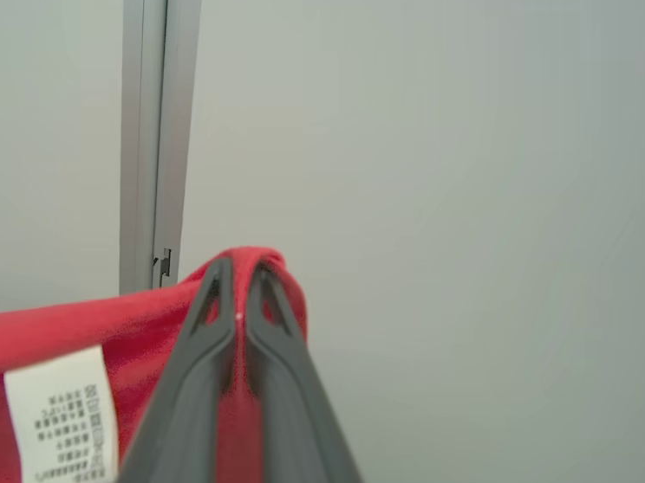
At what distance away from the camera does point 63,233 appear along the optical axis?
0.43 metres

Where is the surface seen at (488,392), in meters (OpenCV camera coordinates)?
(0.191, 0.177, 0.529)

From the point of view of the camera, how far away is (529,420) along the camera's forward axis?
1.787 feet

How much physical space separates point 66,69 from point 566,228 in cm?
51.7

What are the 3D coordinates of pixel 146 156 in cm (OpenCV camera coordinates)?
(-18.1, -8.9, 41.4)

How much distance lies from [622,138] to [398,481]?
1.545 feet

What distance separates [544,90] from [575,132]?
0.05m

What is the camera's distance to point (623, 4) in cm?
39.4

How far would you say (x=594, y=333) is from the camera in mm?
505

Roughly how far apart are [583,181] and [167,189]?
16.01 inches

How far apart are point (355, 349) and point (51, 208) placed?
38.0 cm

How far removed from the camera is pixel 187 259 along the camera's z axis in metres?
0.46

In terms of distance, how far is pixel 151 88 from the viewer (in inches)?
15.41

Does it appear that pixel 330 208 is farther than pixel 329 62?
Yes

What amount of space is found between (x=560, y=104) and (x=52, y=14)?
476 millimetres

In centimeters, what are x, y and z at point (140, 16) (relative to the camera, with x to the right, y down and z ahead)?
(-16.7, -21.1, 37.0)

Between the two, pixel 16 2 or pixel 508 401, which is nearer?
pixel 16 2

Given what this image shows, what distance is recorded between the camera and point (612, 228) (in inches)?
18.25

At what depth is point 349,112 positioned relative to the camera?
41.0cm

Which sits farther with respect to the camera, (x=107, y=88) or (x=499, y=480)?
(x=499, y=480)

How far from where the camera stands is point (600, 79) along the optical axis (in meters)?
0.41
